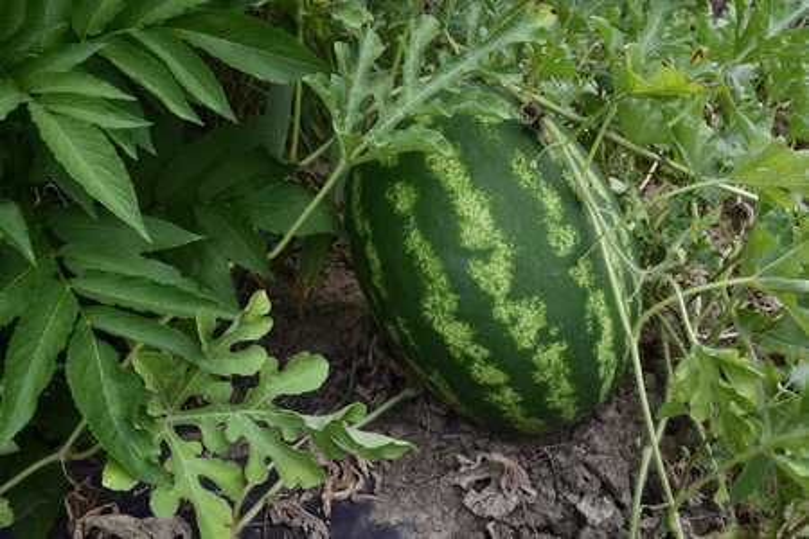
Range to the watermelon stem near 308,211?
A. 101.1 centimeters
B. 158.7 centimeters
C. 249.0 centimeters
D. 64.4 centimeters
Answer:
A.
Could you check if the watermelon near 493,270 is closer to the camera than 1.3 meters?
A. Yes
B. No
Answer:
A.
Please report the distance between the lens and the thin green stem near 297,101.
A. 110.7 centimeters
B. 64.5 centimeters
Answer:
A.
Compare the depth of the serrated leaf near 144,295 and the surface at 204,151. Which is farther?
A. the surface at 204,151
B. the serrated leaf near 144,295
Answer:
A.
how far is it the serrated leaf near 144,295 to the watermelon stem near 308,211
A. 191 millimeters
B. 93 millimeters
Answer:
A.
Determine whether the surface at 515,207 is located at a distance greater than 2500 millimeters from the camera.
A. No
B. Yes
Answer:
A.
